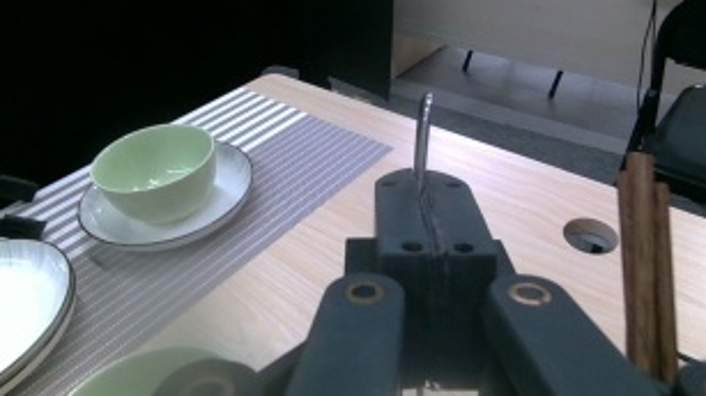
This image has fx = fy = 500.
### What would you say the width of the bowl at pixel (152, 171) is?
119 mm, roughly.

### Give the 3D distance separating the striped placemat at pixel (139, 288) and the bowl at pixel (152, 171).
roughly 148 mm

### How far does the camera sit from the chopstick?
Somewhere near 215 mm.

